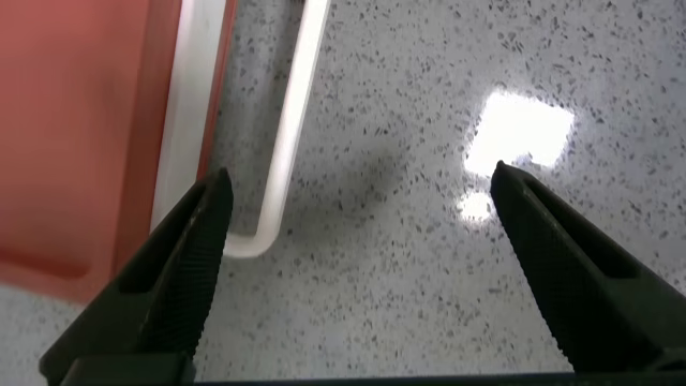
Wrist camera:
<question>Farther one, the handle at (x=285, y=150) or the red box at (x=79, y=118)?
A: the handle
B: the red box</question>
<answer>A: the handle</answer>
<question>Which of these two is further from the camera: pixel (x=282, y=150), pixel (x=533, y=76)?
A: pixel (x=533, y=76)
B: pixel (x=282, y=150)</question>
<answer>A: pixel (x=533, y=76)</answer>
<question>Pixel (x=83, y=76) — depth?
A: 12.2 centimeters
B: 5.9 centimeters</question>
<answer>A: 12.2 centimeters</answer>
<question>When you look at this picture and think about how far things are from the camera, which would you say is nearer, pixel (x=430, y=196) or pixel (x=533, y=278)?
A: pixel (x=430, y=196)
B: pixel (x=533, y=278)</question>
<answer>B: pixel (x=533, y=278)</answer>
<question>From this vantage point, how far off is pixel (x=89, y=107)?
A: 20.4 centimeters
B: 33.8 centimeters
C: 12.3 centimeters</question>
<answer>C: 12.3 centimeters</answer>
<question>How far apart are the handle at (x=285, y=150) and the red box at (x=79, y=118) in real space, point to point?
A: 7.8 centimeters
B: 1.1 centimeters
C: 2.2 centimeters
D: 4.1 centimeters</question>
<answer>A: 7.8 centimeters</answer>
